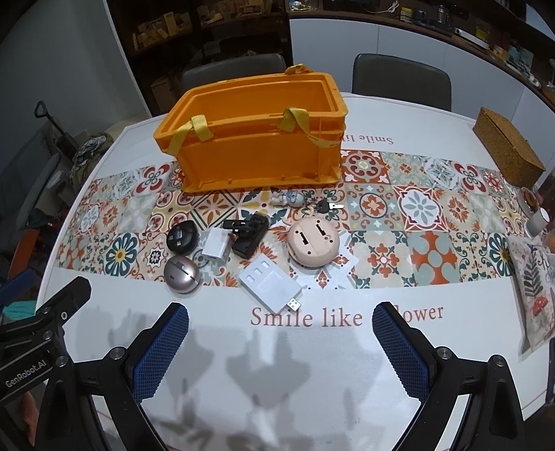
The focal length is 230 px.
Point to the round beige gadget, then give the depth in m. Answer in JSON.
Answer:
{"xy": [314, 244], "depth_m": 0.293}

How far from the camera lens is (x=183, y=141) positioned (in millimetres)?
301

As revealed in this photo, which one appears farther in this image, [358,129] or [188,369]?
[358,129]

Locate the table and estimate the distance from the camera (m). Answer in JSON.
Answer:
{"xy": [406, 282], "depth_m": 0.281}

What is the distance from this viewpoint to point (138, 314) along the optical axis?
0.295m

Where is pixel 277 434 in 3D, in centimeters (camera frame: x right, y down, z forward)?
(-0.1, 25.3, 19.1)

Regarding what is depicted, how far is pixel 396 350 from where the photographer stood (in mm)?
78

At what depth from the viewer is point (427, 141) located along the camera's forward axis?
0.454m

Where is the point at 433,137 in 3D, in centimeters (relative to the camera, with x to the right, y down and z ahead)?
(40.1, -23.6, 46.2)

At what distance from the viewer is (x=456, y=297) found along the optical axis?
0.831 feet

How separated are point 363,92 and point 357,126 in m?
0.214

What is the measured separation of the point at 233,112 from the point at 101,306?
0.465m

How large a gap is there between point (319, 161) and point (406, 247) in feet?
0.616

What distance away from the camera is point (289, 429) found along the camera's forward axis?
0.194m

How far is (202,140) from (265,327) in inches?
10.65

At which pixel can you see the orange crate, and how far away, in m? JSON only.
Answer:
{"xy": [254, 144], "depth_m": 0.322}

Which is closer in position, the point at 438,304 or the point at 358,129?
the point at 438,304

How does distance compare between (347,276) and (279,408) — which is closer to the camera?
(279,408)

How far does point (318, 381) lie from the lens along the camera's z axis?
22.7 cm

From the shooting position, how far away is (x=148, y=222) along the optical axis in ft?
1.296

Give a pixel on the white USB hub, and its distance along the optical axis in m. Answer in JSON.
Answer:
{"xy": [269, 283], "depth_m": 0.288}
